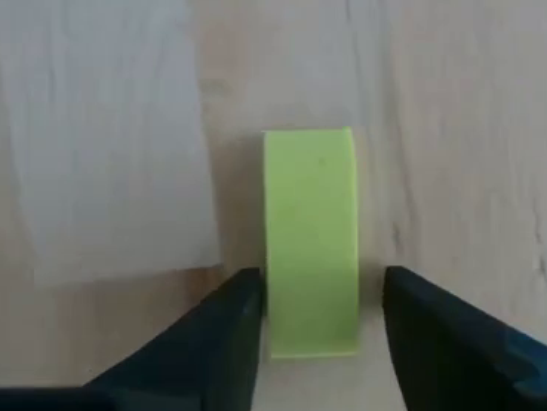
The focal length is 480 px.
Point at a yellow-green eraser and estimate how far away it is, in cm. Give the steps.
Pixel: (312, 235)
Opposite edges: (309, 129), (314, 357)
Span in pixels = √((314 - 309)² + (357 - 129)²) = 228 px
Physical span ≈ 4.4 cm
Distance from the camera = focal length · physical span / span in pixels = 480 · 4.4 / 228 = 9.3 cm
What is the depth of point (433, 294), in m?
0.088
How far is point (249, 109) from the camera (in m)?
0.102
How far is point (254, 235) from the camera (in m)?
0.103
